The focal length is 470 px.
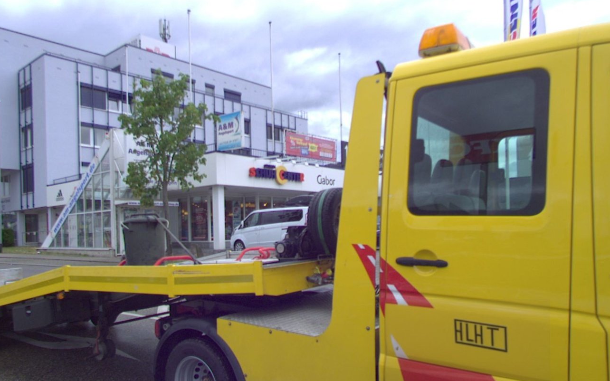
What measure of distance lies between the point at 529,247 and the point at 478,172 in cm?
40

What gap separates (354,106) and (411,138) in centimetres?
42

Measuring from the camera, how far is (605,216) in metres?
1.97

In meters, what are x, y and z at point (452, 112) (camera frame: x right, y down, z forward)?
(0.82, -0.42, 2.80)

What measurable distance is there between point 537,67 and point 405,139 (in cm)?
64

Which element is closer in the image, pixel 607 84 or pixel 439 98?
pixel 607 84

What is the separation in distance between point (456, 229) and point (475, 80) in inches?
26.8

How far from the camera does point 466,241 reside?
2.23m

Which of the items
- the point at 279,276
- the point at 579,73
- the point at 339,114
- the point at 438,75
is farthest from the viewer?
the point at 279,276

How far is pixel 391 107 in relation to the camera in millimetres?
2552

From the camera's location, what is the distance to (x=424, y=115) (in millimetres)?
2447

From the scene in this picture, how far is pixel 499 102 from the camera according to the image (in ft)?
7.32

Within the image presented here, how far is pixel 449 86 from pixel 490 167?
41cm

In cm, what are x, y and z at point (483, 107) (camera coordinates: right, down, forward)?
(79, -35, 223)

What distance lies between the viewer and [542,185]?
2.12m

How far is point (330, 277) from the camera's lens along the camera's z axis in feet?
12.4

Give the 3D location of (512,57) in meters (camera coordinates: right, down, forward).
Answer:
(0.93, -0.58, 2.27)

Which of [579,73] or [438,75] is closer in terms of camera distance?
[579,73]

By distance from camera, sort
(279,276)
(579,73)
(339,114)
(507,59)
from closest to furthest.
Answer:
(579,73)
(507,59)
(339,114)
(279,276)

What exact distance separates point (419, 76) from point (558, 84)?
624 millimetres

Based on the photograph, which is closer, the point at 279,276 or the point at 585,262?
the point at 585,262

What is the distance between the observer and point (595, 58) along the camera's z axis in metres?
2.09

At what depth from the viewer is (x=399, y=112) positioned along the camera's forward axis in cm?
256
